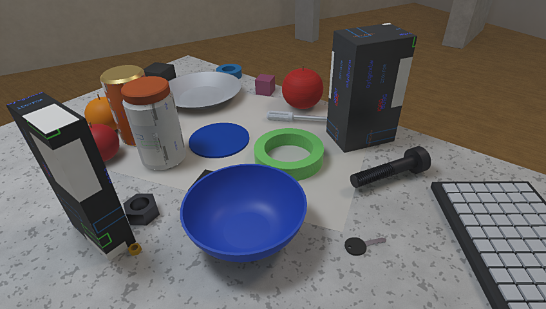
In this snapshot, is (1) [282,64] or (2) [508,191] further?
(1) [282,64]

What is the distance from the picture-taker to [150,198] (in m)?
0.455

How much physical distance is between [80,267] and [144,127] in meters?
0.193

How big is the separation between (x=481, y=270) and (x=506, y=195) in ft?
0.448

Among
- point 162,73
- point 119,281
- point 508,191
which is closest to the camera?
point 119,281

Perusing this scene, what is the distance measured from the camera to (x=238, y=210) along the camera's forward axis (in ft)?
1.492

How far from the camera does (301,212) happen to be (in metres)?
0.404

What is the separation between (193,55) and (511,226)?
265.7 cm

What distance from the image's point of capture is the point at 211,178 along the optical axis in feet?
1.465

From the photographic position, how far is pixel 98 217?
1.206ft

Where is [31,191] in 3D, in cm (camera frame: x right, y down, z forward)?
(-35.3, 5.4, 50.5)

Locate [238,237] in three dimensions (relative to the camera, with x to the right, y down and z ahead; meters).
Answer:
(-0.042, 0.101, 0.419)

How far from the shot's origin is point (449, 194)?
1.479 ft

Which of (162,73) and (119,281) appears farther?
(162,73)

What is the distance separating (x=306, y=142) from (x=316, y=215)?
0.146m

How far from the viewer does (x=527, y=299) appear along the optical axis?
0.332m

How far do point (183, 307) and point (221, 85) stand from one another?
19.97 inches

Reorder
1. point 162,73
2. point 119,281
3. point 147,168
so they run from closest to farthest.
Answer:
point 119,281
point 147,168
point 162,73

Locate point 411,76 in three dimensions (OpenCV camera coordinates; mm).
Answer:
(929, -524, 2306)

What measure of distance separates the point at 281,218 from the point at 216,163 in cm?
16.4

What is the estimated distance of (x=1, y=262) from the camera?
1.330 ft

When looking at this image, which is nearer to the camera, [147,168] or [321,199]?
[321,199]

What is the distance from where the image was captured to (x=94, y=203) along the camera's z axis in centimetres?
35.8
